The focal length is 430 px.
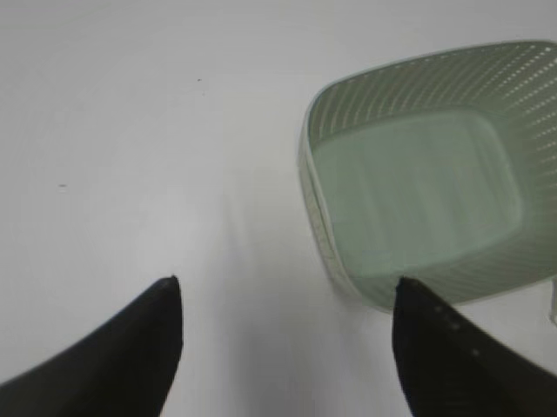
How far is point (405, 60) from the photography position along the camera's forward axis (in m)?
0.30

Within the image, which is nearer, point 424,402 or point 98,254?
point 424,402

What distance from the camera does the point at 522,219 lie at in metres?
0.38

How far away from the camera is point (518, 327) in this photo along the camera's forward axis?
0.37 meters

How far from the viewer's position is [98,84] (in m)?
0.36

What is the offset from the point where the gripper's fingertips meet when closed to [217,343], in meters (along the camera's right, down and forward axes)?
(-0.050, 0.079, 0.208)

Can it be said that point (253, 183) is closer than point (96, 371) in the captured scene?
No

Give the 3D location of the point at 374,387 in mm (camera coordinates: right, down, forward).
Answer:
(75, 150, 335)

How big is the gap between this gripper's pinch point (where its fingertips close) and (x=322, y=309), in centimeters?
23.1

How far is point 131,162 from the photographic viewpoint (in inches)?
13.64

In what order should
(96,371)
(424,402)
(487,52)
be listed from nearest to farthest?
(96,371) < (424,402) < (487,52)

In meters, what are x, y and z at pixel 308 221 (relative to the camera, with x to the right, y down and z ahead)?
(0.025, 0.023, 0.353)

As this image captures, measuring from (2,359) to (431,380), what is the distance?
0.33 meters

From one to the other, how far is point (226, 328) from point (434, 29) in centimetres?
33.0

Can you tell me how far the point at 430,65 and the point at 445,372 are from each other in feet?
0.92

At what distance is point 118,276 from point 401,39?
1.062 feet

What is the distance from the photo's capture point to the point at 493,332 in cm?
36.3

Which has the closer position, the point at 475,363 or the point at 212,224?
the point at 475,363

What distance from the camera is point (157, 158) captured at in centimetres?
34.8

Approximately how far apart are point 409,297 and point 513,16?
422 mm

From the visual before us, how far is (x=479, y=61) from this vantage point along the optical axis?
332 millimetres

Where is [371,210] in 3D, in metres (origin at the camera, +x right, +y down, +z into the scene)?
(0.080, 0.014, 0.369)

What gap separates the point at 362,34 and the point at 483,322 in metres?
0.28

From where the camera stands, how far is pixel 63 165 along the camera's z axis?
1.118ft

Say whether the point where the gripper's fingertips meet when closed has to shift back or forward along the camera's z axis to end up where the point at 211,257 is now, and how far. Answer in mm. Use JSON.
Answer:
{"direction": "forward", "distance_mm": 218}

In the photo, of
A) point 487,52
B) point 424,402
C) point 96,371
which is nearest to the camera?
point 96,371

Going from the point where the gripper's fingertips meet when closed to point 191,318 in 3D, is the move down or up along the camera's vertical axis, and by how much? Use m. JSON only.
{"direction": "down", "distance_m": 0.060}
